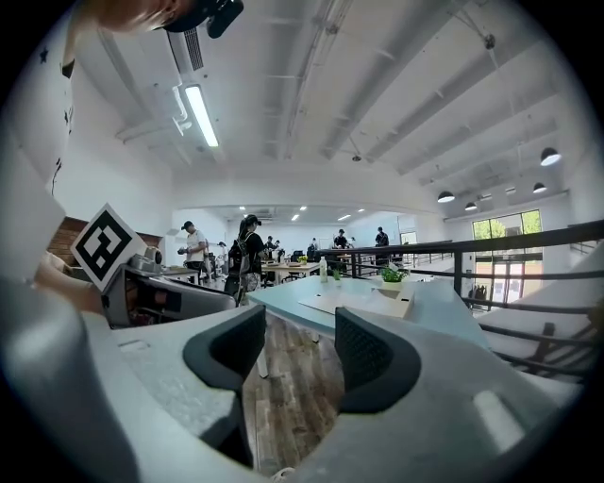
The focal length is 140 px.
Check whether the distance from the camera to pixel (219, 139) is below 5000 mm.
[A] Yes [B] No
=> [A] Yes
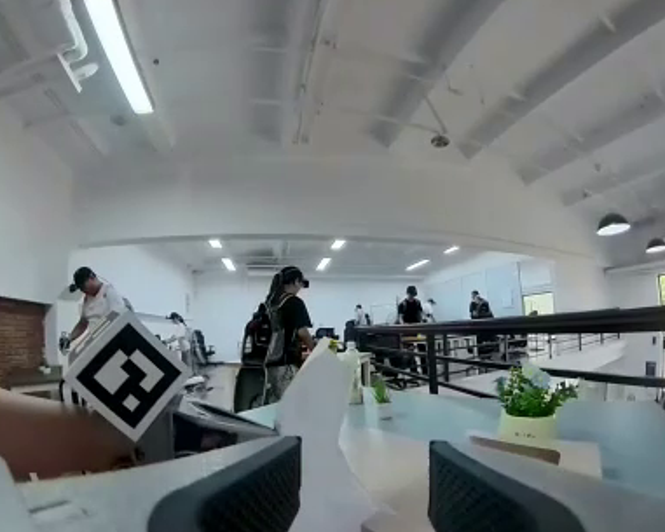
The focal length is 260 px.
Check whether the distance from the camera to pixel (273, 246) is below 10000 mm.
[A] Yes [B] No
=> [A] Yes
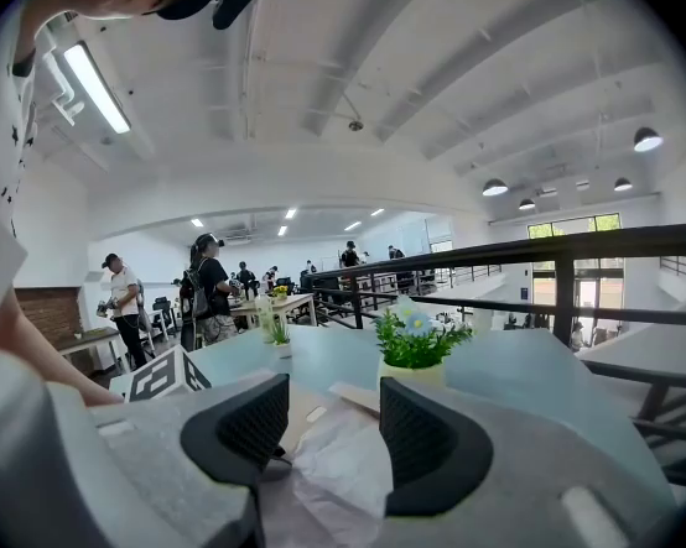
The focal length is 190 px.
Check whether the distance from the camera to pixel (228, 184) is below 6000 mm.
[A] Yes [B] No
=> [A] Yes
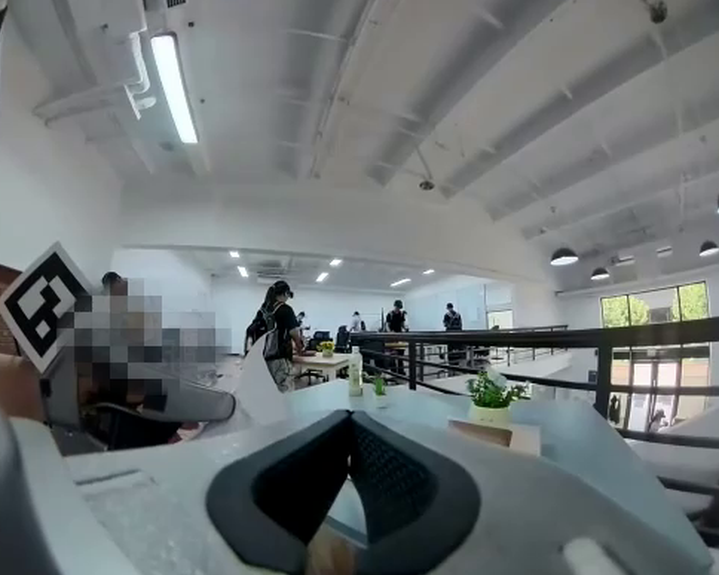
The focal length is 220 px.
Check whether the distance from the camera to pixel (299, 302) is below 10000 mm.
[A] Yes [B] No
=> [A] Yes
